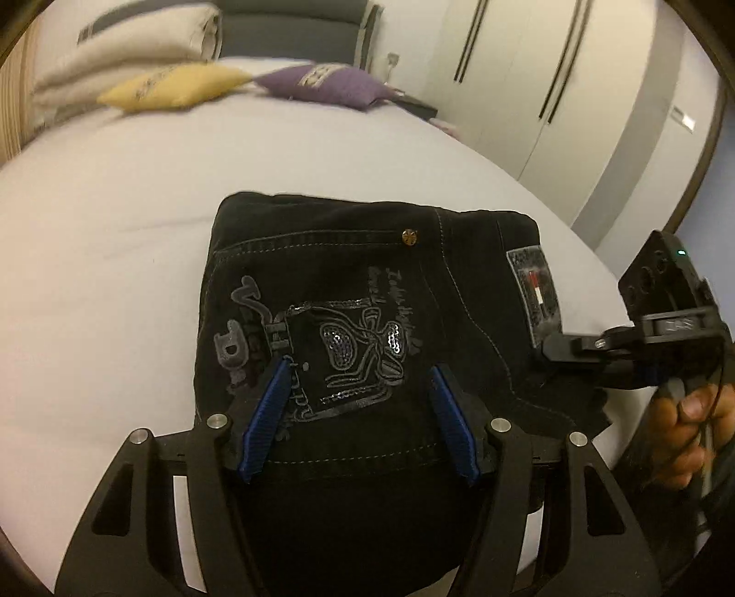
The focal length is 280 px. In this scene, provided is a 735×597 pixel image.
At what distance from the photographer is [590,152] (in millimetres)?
1103

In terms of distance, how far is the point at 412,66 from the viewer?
6.929 ft

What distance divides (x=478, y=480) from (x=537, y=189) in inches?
77.74

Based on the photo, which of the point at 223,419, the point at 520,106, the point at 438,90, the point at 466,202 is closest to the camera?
the point at 223,419

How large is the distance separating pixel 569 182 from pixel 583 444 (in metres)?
1.845

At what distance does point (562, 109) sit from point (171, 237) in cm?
206.7

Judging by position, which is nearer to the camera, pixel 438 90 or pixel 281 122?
pixel 281 122

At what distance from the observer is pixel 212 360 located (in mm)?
118

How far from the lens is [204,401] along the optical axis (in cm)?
10.9

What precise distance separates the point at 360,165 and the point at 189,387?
413 mm

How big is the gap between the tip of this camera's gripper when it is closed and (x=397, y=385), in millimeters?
18

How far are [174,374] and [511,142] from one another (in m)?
2.221

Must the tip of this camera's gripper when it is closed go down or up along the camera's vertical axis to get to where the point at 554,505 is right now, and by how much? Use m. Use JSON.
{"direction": "down", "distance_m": 0.023}

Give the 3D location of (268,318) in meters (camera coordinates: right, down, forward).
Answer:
(-0.045, 0.009, 0.133)

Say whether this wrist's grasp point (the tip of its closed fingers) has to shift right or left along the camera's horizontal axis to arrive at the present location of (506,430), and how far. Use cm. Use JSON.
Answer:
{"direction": "right", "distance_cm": 4.3}

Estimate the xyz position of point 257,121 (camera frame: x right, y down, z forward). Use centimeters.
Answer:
(-25.8, -43.4, 56.6)

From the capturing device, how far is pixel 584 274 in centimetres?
38.2

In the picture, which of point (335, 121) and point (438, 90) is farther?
point (438, 90)

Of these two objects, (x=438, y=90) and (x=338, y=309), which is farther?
(x=438, y=90)

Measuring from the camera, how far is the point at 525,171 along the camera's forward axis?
1585 millimetres

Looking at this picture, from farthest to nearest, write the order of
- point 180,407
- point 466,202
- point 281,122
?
point 281,122 > point 466,202 > point 180,407

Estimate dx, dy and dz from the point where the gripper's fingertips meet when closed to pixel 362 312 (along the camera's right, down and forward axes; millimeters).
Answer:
(-1, -28, 19)

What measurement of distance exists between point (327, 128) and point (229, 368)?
64.0 cm

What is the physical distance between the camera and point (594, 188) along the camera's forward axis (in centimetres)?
113.0

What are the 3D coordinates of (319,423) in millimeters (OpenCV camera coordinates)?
(-19, 53, 114)

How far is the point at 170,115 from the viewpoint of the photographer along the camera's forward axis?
1.895 feet

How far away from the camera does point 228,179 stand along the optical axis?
1.073 ft
